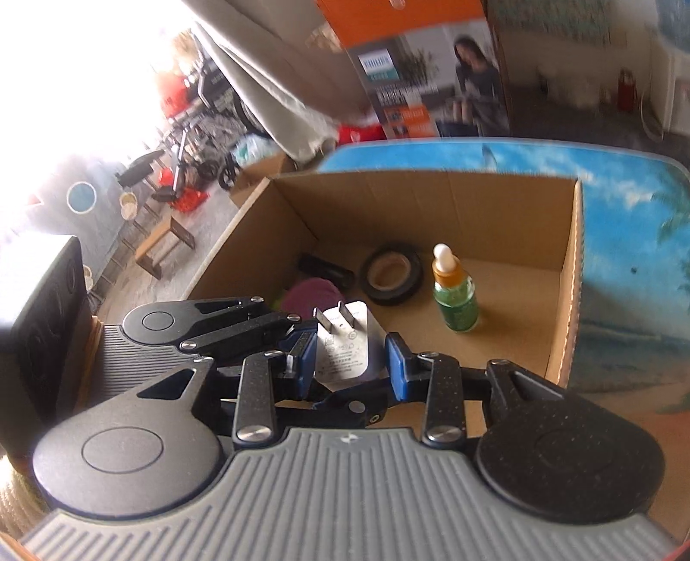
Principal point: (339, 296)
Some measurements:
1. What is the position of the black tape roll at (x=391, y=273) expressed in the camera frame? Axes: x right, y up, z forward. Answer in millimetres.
47, -11, 354
